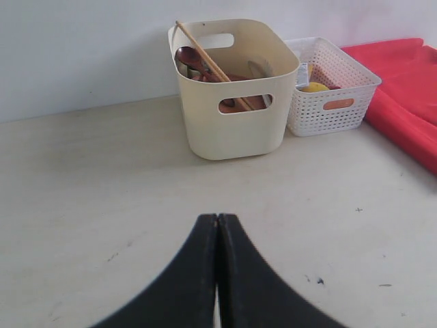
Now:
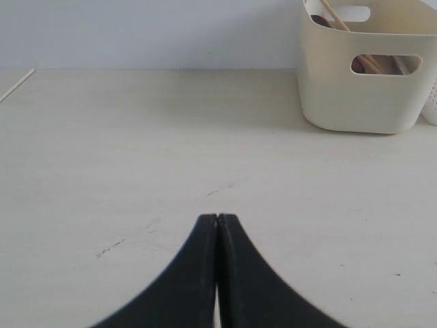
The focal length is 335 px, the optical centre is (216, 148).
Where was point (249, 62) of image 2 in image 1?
[133, 96]
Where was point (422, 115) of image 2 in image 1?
[288, 128]
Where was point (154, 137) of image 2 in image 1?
[43, 205]
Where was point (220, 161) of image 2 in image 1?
[116, 218]
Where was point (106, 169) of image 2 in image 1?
out of view
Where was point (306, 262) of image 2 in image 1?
hidden
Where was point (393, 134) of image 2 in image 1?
[267, 153]
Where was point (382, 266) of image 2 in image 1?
hidden
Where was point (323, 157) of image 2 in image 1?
[212, 190]
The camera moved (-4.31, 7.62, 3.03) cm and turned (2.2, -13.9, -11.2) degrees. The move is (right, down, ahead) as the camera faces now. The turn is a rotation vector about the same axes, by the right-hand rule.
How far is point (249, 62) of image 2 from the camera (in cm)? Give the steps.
In image 1: (133, 96)
Lens distortion: small
Corrected for the turn = (133, 96) rotated by (-2.2, 13.9, 11.2) degrees = (226, 103)
Parallax in y = 103 - 62 = 41 px
Pixels from centre = 103 - 148 = -45 px
Depth = (focal length * move down - pixels from centre * move ahead) / parallax = (335 * 7.62 - (-45) * 3.03) / 41 = (2552.7 - (-136.35)) / 41 = 2689.05 / 41 = 65.6 cm
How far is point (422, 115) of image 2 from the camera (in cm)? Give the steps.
In image 1: (288, 128)
Lens distortion: small
Corrected for the turn = (288, 128) rotated by (-2.2, 13.9, 11.2) degrees = (381, 164)
Parallax in y = 164 - 115 = 49 px
Pixels from centre = 164 - 148 = 16 px
Depth = (focal length * move down - pixels from centre * move ahead) / parallax = (335 * 7.62 - 16 * 3.03) / 49 = (2552.7 - 48.48) / 49 = 2504.22 / 49 = 51.1 cm
